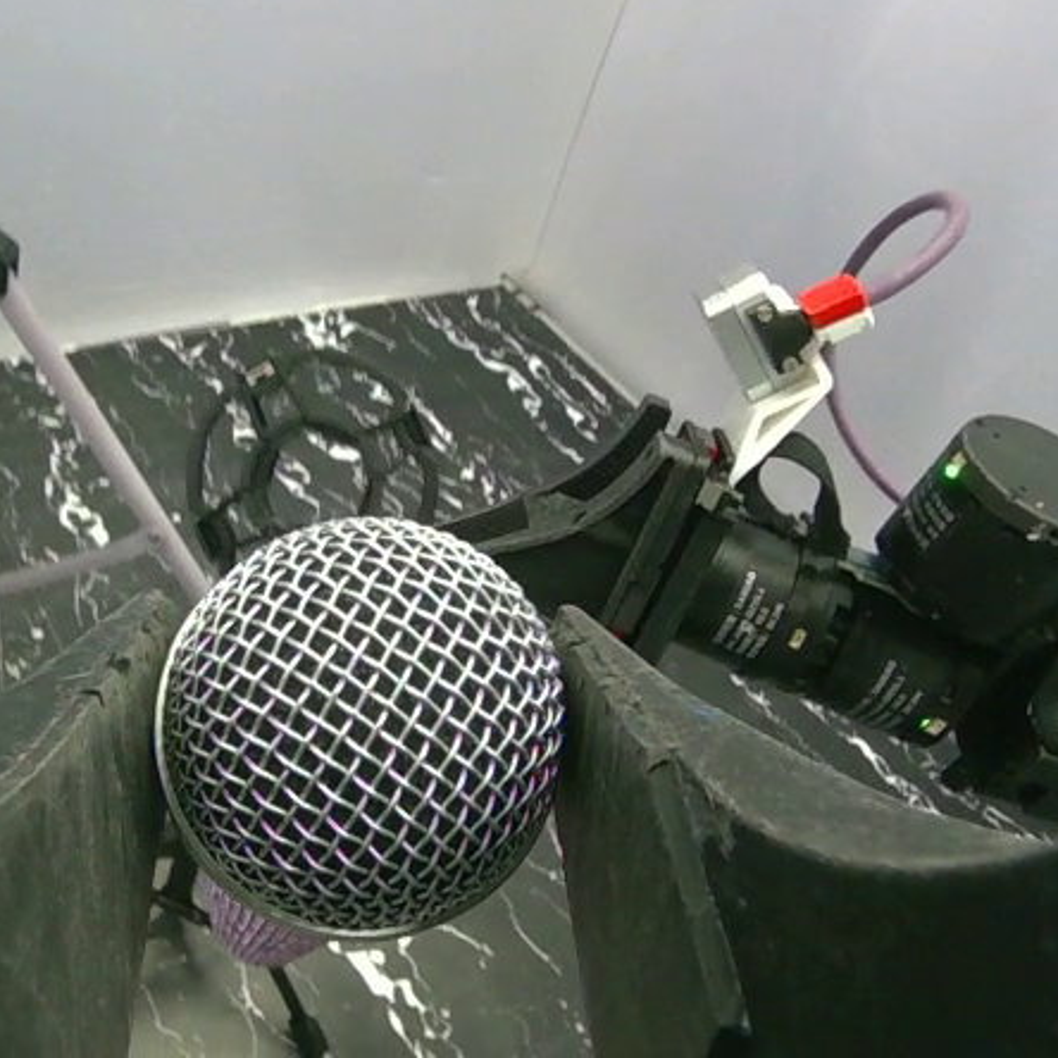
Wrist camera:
Looking at the purple mic @ (363, 682), how wide is it, in cm?
It measures about 4.8 centimeters.
I want to know how far the purple mic @ (363, 682) is from the camera. In cm, please.
Somewhere near 11.0 centimeters.
